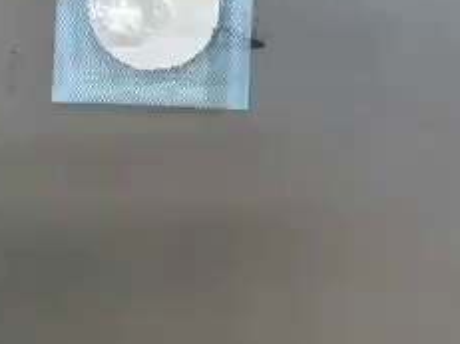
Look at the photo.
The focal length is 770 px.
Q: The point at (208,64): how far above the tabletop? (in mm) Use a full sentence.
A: Measured up from the tabletop, the point at (208,64) is at 122 mm.
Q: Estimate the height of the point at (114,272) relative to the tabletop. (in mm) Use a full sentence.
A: Measured up from the tabletop, the point at (114,272) is at 0 mm.
